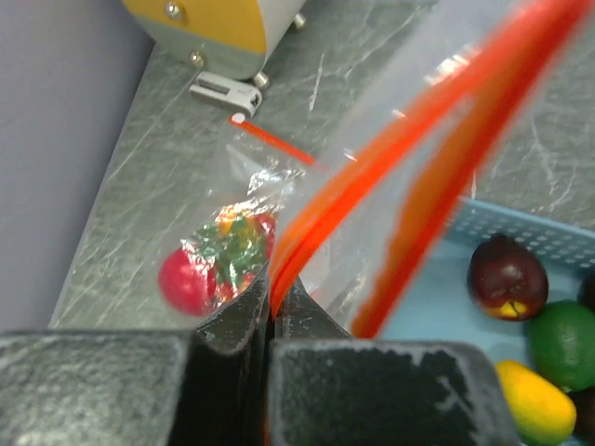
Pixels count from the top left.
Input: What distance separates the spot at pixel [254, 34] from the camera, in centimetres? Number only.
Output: 42.4
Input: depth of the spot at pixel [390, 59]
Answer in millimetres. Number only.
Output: 535
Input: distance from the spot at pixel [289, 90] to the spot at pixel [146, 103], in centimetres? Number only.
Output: 22.4
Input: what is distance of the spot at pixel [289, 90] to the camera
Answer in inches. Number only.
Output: 21.2
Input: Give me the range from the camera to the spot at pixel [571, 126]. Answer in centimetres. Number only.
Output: 46.8
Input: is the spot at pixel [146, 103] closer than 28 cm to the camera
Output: no
